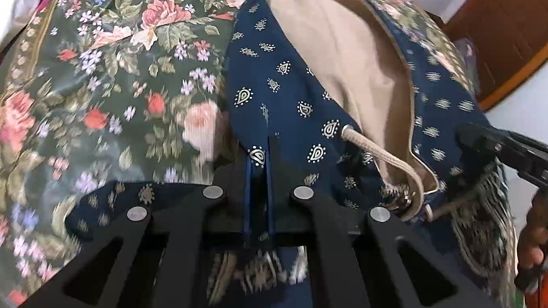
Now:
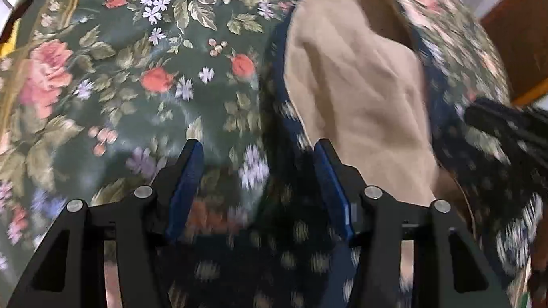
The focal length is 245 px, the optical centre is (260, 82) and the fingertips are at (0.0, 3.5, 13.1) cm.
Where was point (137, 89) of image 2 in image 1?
[82, 127]
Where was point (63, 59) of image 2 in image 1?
[27, 106]
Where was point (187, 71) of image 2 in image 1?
[116, 111]
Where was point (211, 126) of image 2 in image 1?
[138, 153]
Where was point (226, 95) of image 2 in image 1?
[146, 128]
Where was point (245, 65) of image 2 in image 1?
[158, 103]
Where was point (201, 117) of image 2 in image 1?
[130, 147]
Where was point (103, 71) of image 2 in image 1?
[56, 114]
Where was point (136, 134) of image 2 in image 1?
[82, 162]
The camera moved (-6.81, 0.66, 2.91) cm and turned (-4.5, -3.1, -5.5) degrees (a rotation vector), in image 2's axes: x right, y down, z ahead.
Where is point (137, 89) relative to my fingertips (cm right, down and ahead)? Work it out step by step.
In image 1: (82, 127)
Lens distortion: too large to triangulate
Depth ≈ 16.0 cm
Right of the camera ≈ -8.8 cm
Down from the camera ≈ 0.5 cm
Offset = (right, down, depth) - fingertips = (-8.8, 0.5, 16.0) - (0.0, 3.5, 13.1) = (-8.8, -3.0, 2.9) cm
Would the fingertips close on that exact spot? no
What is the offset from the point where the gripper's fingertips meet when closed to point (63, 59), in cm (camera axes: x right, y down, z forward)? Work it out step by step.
In image 1: (27, 106)
Lens distortion: too large to triangulate
Depth ≈ 13.2 cm
Right of the camera ≈ -14.0 cm
Down from the camera ≈ -1.6 cm
Offset = (right, down, depth) - fingertips = (-14.0, -1.6, 13.2) - (0.0, 3.5, 13.1) = (-14.0, -5.1, 0.1) cm
Would the fingertips close on that exact spot? no
